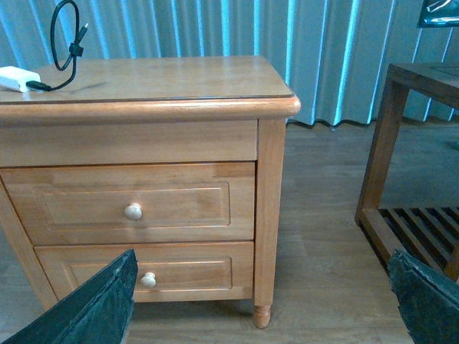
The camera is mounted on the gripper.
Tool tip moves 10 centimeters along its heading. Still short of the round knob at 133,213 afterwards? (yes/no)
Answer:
Yes
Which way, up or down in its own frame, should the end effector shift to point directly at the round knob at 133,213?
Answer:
It's down.
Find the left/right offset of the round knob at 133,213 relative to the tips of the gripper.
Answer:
Approximately 15.7 centimeters to the left.
